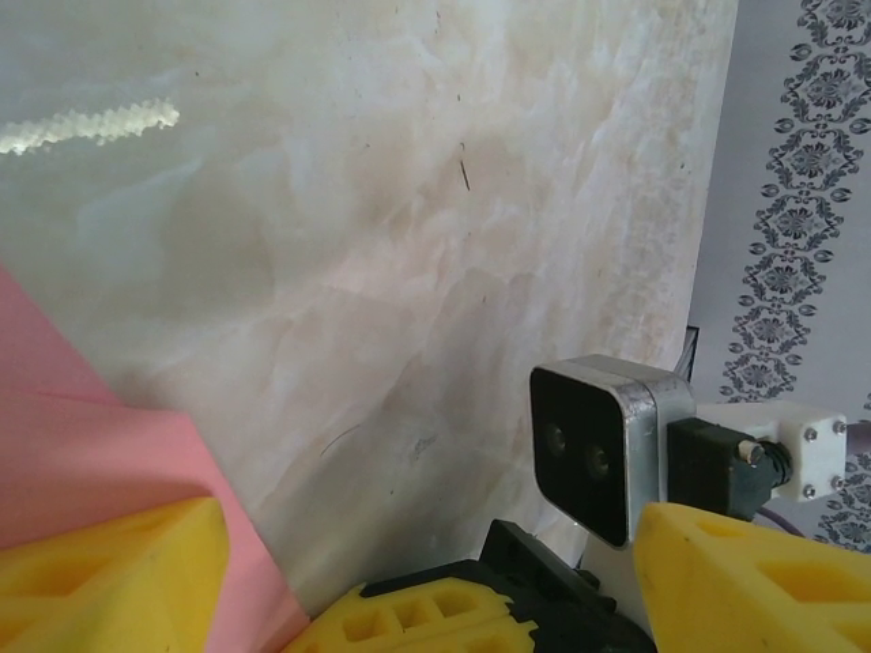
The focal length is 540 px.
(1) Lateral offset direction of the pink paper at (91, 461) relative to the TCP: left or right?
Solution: left
